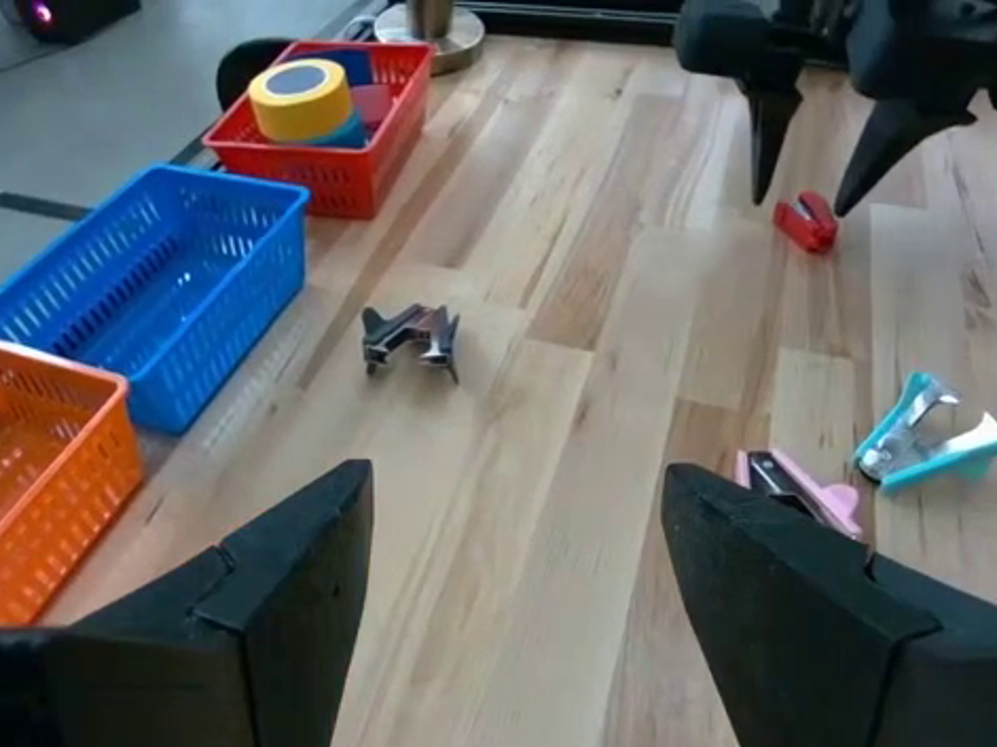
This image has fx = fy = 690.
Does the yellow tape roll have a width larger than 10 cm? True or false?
False.
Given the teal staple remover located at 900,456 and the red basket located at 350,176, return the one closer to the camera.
The closer one is the teal staple remover.
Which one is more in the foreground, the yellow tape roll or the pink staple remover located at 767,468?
The pink staple remover is nearer the lens.
